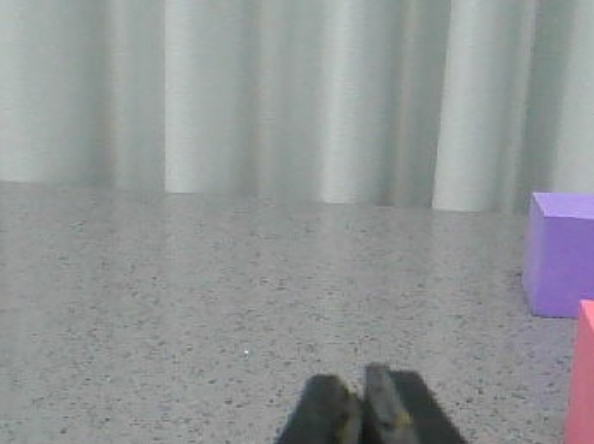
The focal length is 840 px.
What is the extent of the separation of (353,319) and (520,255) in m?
0.180

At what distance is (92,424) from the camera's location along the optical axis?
34.8cm

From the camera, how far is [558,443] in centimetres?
33.6

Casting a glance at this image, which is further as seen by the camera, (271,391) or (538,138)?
(538,138)

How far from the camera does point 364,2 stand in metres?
0.682

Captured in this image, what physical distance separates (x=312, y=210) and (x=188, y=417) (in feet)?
1.161

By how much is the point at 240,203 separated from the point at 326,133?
0.094m

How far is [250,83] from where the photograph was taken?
2.410ft

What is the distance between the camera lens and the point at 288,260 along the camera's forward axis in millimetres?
560

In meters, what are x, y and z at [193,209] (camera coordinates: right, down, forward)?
(-0.082, -0.010, 0.686)

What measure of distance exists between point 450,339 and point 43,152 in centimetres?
44.7

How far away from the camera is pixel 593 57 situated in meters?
0.669

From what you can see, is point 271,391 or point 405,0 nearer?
point 271,391

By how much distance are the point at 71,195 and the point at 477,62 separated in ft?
1.150

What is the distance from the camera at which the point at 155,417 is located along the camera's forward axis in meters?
0.353

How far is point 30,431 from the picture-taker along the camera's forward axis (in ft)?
1.124

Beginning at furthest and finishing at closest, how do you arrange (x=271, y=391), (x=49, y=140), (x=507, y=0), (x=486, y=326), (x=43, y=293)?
(x=49, y=140) → (x=507, y=0) → (x=43, y=293) → (x=486, y=326) → (x=271, y=391)

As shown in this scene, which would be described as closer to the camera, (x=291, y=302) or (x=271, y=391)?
(x=271, y=391)

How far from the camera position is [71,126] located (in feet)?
2.470

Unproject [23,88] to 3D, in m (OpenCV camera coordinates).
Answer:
(-0.227, -0.111, 0.728)

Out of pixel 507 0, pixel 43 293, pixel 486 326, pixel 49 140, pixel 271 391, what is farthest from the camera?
pixel 49 140

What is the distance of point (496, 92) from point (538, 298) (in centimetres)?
27.0

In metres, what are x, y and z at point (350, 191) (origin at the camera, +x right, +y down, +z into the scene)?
(0.046, -0.026, 0.722)
